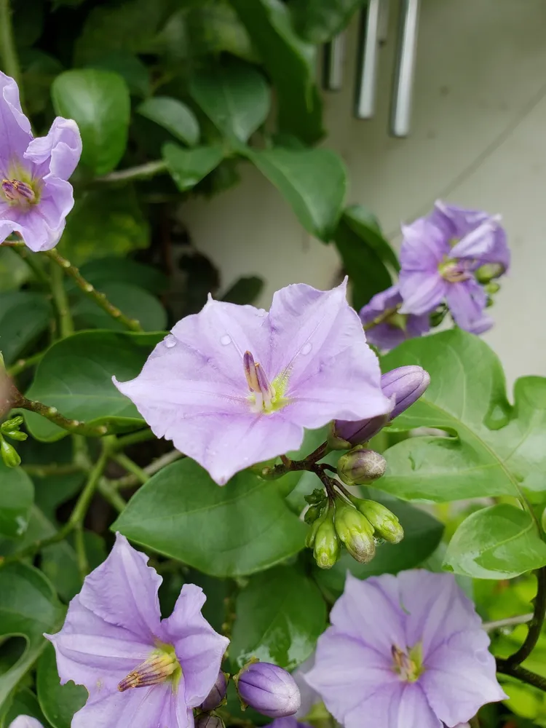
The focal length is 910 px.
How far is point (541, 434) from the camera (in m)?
0.24
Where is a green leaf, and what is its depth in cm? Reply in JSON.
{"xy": [212, 520], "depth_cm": 23.6}
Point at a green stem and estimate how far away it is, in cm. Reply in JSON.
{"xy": [92, 291], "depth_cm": 25.4}
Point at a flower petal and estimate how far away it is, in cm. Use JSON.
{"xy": [195, 643], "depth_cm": 20.6}
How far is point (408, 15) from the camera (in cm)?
35.4
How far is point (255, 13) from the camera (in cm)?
32.3
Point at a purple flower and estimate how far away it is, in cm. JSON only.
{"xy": [258, 378], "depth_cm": 20.8}
